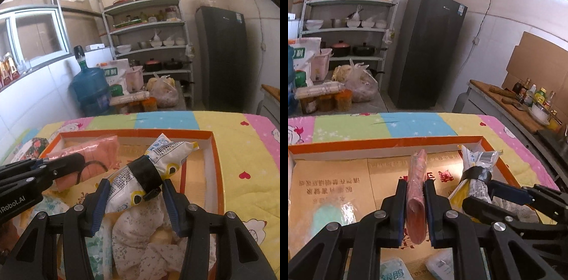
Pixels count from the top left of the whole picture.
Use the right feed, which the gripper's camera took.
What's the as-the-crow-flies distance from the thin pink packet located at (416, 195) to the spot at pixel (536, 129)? 87.4 centimeters
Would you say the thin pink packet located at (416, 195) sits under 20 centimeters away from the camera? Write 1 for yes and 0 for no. 1
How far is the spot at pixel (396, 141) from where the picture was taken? 19.6 centimeters
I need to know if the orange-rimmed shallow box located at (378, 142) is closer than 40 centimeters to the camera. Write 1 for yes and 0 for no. 1
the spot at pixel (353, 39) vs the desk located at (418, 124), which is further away The spot at pixel (353, 39)
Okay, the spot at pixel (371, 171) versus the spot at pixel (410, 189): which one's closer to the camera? The spot at pixel (410, 189)
